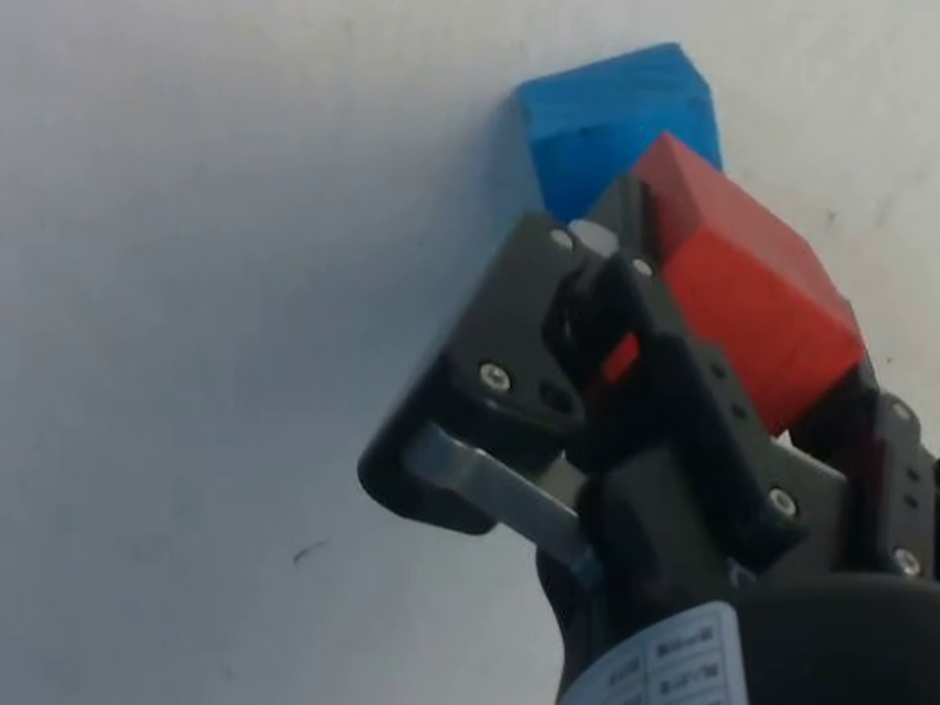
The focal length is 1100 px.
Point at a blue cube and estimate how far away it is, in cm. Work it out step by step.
Pixel: (611, 122)
Edges: (531, 155), (714, 104)
Apparent size = sqrt((714 - 531)**2 + (155 - 104)**2) = 190 px
True size ~ 5.0 cm
Distance from the camera = focal length * true size / apparent size = 1100 * 5.0 / 190 = 28.9 cm
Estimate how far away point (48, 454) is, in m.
0.385
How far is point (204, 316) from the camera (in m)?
0.364
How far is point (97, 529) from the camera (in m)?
0.404
